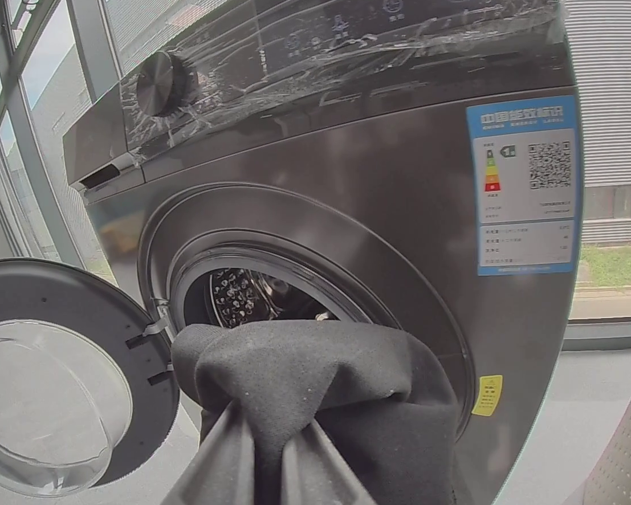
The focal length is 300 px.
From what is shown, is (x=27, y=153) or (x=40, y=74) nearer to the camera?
(x=40, y=74)

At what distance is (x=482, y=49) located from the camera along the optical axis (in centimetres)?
13.5

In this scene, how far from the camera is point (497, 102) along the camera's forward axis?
14.9cm

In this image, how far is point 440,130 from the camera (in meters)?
0.169

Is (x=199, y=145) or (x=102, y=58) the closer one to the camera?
(x=199, y=145)

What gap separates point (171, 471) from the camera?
64.0cm

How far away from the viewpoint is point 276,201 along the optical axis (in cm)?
24.1

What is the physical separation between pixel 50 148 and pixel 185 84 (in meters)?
2.356

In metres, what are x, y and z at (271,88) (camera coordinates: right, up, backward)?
(-0.027, 0.113, -0.185)

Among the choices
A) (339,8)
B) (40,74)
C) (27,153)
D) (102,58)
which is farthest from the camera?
(27,153)

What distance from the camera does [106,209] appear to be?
1.155 feet

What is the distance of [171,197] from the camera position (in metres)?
0.285

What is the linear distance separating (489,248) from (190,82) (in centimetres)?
26.0

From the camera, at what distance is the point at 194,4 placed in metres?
0.785

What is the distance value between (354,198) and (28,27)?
8.874 ft

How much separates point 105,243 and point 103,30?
130.3cm

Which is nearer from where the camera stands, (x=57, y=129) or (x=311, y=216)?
(x=311, y=216)

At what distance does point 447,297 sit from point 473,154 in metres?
0.104

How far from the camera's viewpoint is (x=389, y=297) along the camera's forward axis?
0.802 feet

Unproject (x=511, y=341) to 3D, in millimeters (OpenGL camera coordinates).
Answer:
(153, -68, -209)

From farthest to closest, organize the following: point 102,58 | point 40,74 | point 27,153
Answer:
point 27,153
point 40,74
point 102,58

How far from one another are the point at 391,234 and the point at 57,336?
0.449 metres

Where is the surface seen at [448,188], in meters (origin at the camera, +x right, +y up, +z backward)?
(0.086, 0.039, -0.183)
